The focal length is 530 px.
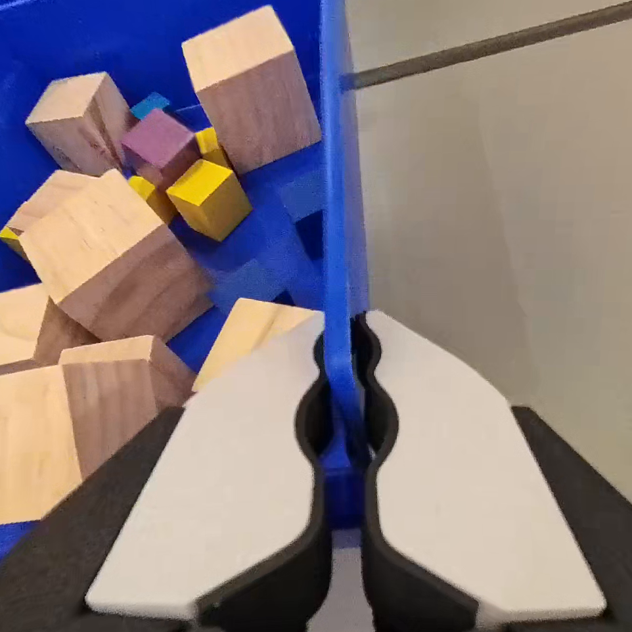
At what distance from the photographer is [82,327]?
231 mm

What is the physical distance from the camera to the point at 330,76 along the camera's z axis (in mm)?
158

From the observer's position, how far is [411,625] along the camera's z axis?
68 mm

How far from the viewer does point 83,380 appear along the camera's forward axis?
151mm

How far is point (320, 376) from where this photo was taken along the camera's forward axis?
102 millimetres

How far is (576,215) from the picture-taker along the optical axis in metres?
0.289

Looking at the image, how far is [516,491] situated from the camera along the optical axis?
0.075 metres
